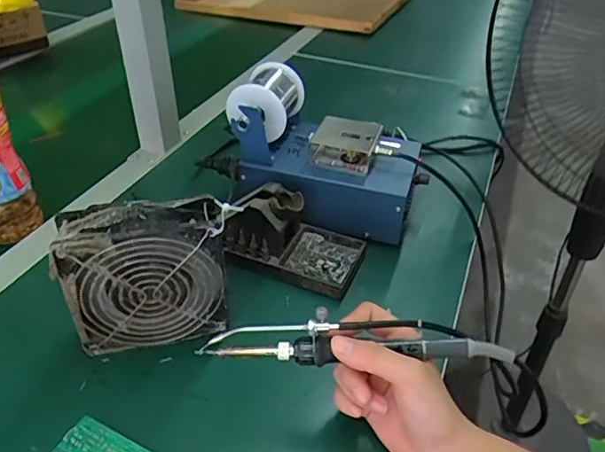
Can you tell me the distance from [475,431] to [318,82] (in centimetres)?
74.2

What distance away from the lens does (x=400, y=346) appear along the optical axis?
354 millimetres

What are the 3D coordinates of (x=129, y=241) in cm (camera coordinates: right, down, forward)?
(-12.4, 1.1, 37.3)

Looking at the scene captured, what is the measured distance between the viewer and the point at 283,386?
43.2 cm

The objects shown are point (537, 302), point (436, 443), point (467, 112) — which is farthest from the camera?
point (537, 302)

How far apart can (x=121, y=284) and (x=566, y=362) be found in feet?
4.239

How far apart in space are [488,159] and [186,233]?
1.565 feet

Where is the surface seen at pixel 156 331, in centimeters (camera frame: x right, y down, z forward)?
(-12.1, 8.8, 43.5)

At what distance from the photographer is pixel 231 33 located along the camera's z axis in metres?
1.227

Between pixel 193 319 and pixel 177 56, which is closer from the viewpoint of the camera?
pixel 193 319

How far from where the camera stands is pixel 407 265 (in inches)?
23.01

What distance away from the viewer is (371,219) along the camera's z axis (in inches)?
21.21

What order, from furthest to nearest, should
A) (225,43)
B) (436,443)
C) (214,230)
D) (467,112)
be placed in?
(225,43) > (467,112) > (214,230) > (436,443)

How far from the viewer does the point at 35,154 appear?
103.7 cm

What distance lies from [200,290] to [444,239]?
0.289 m

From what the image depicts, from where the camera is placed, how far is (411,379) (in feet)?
1.086

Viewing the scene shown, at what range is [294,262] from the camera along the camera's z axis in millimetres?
525

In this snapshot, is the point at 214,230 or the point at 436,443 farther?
the point at 214,230

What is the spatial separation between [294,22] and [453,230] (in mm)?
725

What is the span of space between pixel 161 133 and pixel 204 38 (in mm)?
707

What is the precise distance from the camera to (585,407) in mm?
1258

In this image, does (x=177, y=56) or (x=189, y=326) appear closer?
(x=189, y=326)

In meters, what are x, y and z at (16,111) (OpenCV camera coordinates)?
(-0.547, -0.219, 1.000)
